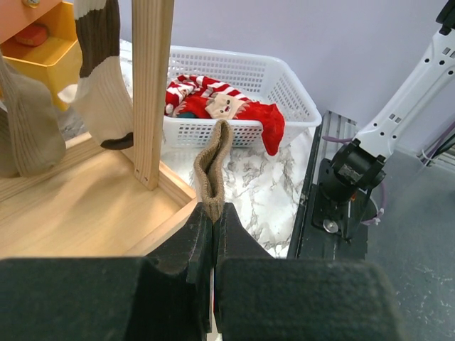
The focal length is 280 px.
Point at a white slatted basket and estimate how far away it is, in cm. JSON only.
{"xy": [266, 79], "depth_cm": 74.4}
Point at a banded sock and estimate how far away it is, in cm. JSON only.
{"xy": [100, 99], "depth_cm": 34.3}
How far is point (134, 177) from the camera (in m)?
0.500
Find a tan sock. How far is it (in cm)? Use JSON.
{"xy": [38, 147], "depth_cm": 36.4}
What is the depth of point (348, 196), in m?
0.552
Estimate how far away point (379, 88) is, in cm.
71.1
